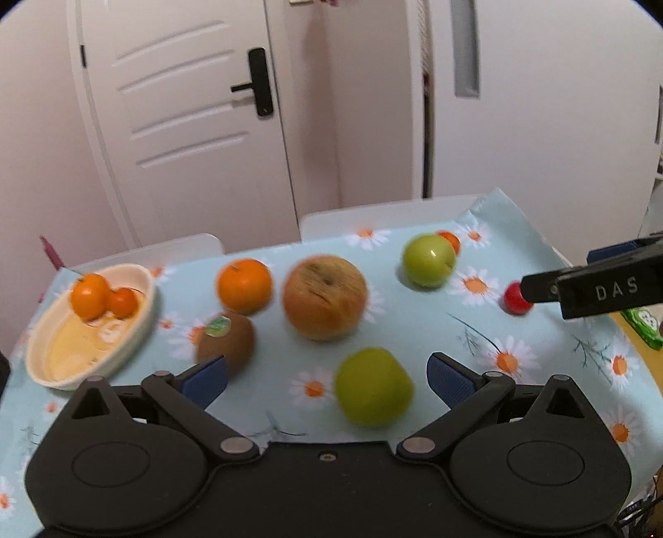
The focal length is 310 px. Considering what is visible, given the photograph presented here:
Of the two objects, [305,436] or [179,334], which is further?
[179,334]

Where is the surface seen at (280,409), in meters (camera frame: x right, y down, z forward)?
(-0.036, 0.094, 0.220)

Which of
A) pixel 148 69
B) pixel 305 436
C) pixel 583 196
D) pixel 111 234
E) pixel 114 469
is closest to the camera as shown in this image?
pixel 114 469

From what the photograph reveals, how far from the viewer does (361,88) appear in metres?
0.60

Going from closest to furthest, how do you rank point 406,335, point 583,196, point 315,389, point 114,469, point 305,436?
point 114,469 < point 305,436 < point 315,389 < point 406,335 < point 583,196

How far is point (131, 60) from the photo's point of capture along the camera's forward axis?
0.77 meters

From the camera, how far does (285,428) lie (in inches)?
8.16

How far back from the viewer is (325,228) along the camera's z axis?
0.39 m

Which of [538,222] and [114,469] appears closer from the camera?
[114,469]

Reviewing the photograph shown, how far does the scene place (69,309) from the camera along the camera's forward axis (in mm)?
319

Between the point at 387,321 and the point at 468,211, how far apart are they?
234mm

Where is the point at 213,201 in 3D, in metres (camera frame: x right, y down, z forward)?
(-0.487, -0.357, 1.219)

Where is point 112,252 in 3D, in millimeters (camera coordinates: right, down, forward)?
(-950, -147, 1125)

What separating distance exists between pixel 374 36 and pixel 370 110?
17.8 centimetres

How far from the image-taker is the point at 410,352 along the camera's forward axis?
0.25 m

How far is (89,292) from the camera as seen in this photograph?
293 mm

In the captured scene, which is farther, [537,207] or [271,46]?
[271,46]

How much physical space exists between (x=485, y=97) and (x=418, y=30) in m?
0.15

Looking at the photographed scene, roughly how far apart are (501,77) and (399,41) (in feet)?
0.56

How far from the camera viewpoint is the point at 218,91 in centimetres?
94.2

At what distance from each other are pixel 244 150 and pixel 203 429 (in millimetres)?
1224

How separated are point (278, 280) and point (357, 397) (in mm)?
197

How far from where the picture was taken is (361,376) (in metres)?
0.18
